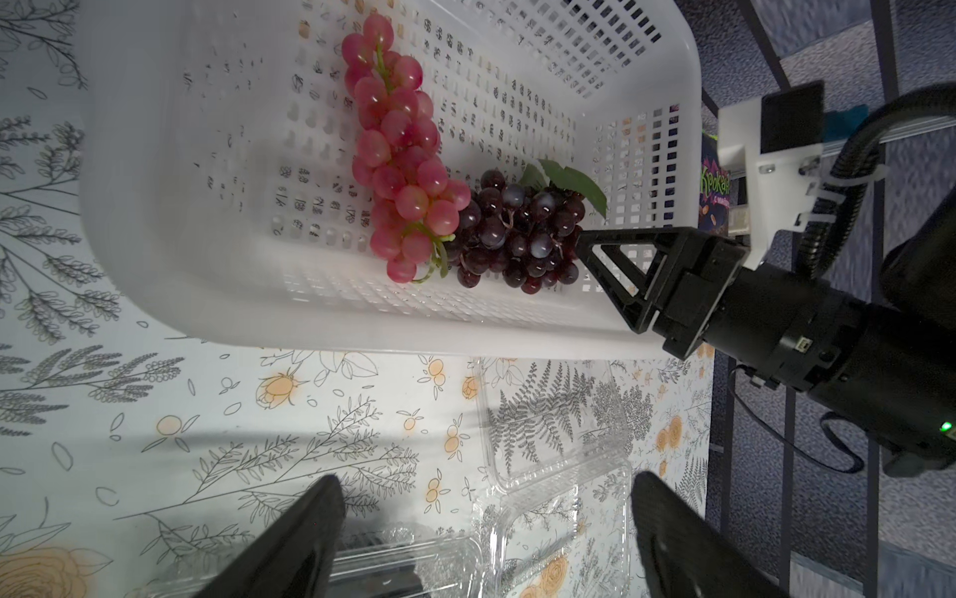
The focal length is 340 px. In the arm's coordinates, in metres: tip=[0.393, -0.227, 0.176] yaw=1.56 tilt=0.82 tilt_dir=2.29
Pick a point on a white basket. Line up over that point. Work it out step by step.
White basket: at (227, 206)
Spot straight below the gripper: (331, 389)
Gap right in the picture ≈ -0.056 m
Gap up in the picture ≈ 0.099 m
Picture right, in the arm's axes = (cos(yaw), sin(yaw)) = (cos(1.56), sin(1.56)) = (0.011, 1.000)
Picture up, in the arm's axes = (-sin(yaw), cos(yaw)) = (-1.000, 0.011)
Move = gap right × picture right + gap up × picture up = -0.056 × (0.011, 1.000) + 0.099 × (-1.000, 0.011) = (-0.100, -0.055) m
New position = tip + move = (0.393, -0.227) + (-0.100, -0.055) = (0.293, -0.282) m
Length of the move = √((-0.100)² + (-0.055)²) = 0.114 m
Lined up before the move (within 0.02 m)? 0.114 ≥ 0.02, so no
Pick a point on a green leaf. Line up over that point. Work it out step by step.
Green leaf: at (569, 181)
Spot straight below the gripper: (331, 389)
Gap right in the picture ≈ 0.157 m
Gap up in the picture ≈ 0.143 m
Picture right, in the arm's axes = (cos(yaw), sin(yaw)) = (cos(1.56), sin(1.56)) = (0.011, 1.000)
Picture up, in the arm's axes = (-sin(yaw), cos(yaw)) = (-1.000, 0.011)
Move = gap right × picture right + gap up × picture up = 0.157 × (0.011, 1.000) + 0.143 × (-1.000, 0.011) = (-0.141, 0.159) m
New position = tip + move = (0.393, -0.227) + (-0.141, 0.159) = (0.252, -0.068) m
Length of the move = √((-0.141)² + 0.159²) = 0.213 m
Lined up before the move (within 0.02 m)? 0.213 ≥ 0.02, so no
